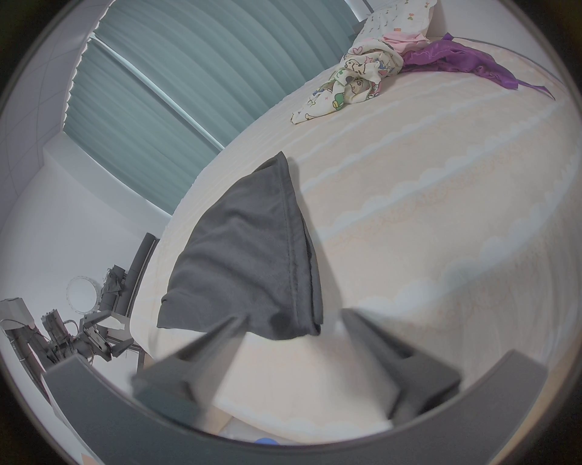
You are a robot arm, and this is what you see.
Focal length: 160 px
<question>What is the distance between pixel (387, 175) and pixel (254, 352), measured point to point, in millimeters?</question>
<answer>It comes to 197 mm.</answer>
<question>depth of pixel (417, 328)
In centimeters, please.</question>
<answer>The depth is 6.3 cm.</answer>
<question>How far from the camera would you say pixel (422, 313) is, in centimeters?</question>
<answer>Maybe 6.6 cm.</answer>
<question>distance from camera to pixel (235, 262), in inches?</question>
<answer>About 7.1 in.</answer>
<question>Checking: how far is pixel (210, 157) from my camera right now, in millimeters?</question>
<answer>Pixel (210, 157) sits about 1580 mm away.</answer>
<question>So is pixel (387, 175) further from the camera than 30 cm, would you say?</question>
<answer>No</answer>
